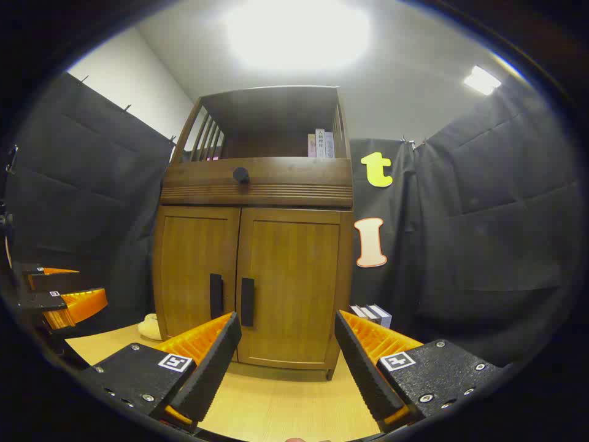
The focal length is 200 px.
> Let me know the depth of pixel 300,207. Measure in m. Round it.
0.47
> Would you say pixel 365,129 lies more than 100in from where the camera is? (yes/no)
No.
